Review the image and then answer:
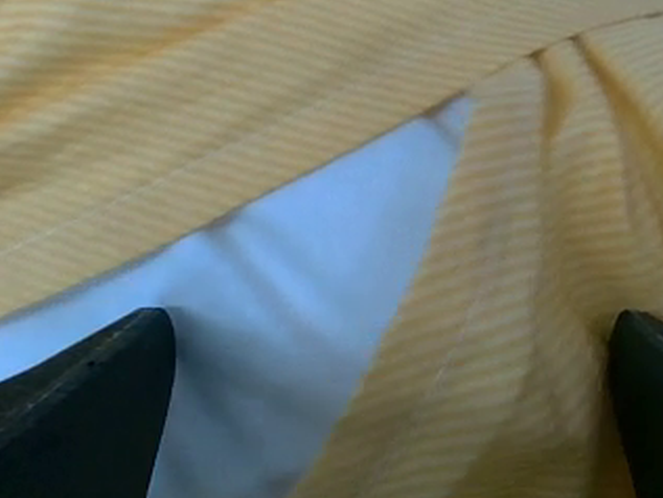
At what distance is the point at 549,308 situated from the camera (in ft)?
0.460

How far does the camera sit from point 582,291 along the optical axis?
0.471 feet

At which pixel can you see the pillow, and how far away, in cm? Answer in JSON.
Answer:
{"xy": [262, 321], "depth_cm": 14.9}

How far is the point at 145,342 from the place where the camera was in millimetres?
138

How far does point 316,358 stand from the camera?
0.480 ft

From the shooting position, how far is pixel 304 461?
149 millimetres

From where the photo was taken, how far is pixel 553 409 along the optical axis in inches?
5.45

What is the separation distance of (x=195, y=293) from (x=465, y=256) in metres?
0.049

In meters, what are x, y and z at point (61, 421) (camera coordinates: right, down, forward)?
(-0.034, 0.022, 0.107)

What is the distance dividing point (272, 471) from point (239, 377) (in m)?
0.018

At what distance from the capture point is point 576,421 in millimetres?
140

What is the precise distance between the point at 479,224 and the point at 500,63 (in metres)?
0.032

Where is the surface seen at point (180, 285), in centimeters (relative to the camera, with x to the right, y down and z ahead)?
(-2.7, 0.7, 15.2)

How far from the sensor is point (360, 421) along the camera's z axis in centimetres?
14.2
